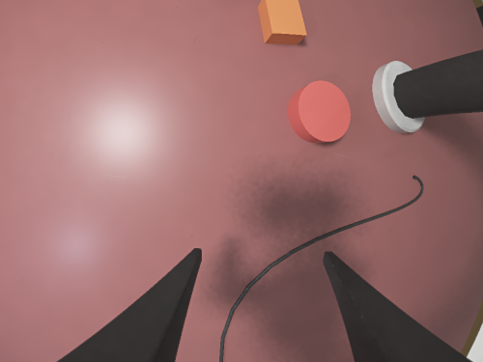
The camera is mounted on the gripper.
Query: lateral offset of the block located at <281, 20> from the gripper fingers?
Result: 0.8 inches to the right.
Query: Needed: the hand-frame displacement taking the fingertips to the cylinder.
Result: It's 2.1 inches to the right, 3.0 inches up and 4.2 inches forward.
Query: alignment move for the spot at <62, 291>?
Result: It needs 7.8 inches to the left and 3.5 inches down.
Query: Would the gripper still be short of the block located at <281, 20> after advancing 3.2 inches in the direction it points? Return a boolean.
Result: True
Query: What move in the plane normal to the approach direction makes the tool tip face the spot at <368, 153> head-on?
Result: Needs 4.9 inches to the right and 1.4 inches up to point at the spot at <368, 153>.
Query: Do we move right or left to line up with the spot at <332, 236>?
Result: I'd say right.
